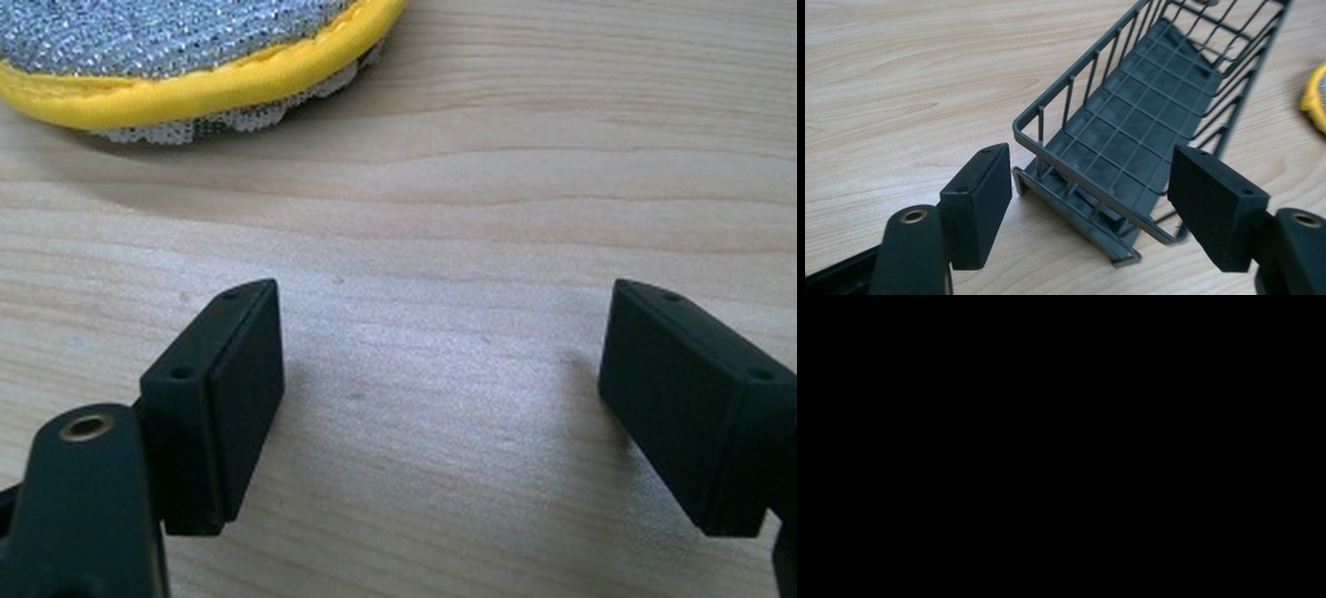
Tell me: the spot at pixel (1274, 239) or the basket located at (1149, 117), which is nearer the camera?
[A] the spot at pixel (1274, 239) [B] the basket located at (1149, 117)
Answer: [A]
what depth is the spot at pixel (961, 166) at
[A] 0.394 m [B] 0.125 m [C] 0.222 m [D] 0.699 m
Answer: [C]
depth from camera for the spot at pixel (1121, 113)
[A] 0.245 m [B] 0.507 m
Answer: [A]
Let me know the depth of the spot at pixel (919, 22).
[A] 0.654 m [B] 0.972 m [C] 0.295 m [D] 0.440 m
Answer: [C]
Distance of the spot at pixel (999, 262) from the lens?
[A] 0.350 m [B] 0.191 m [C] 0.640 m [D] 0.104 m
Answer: [B]
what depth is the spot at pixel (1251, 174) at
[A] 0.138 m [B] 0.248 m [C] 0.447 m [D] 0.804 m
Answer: [B]
